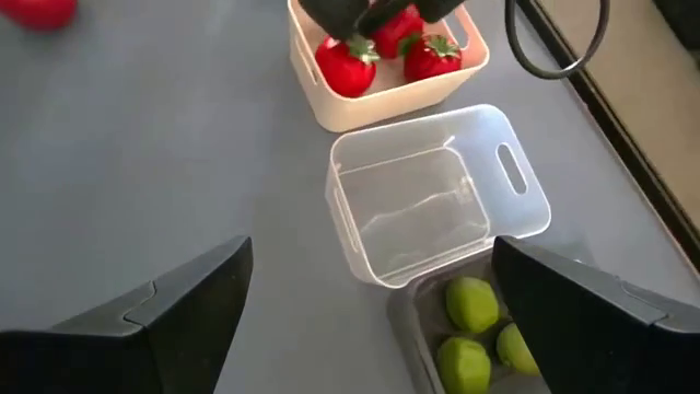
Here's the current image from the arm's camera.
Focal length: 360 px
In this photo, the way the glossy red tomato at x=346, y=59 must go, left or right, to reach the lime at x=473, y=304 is right.
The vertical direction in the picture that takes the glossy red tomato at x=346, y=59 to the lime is down.
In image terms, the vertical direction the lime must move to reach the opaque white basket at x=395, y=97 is up.
